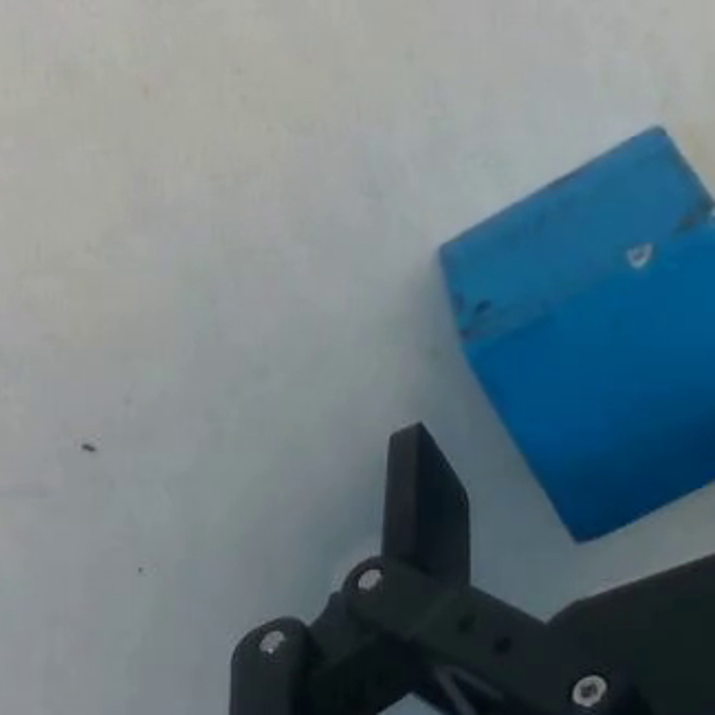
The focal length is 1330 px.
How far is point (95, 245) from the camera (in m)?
0.262
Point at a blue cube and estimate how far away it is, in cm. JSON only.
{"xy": [625, 357], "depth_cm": 23.5}
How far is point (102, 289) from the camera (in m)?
0.267
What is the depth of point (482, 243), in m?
0.261
